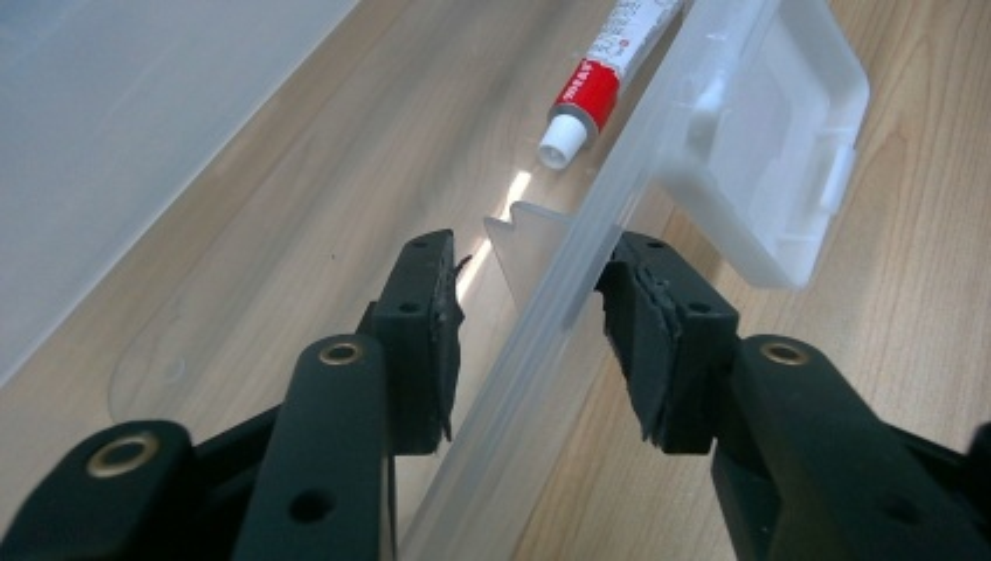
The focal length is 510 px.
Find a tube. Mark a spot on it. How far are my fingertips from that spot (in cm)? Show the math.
Where the fingertips would meet: pixel (541, 290), depth ≈ 11.2 cm
Tube: pixel (634, 26), depth ≈ 21.1 cm
Ahead = object depth - fingertip depth = 21.1 - 11.2 = 9.9 cm
Right of the fingertips ≈ 4.8 cm
Down from the fingertips ≈ -10.8 cm
Straight-line distance = sqrt(ahead^2 + right^2 + down^2) = sqrt(9.9^2 + 4.8^2 + (-10.8)^2) = 15.4 cm
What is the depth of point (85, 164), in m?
0.26
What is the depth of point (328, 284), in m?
0.20
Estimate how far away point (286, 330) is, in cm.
19.7
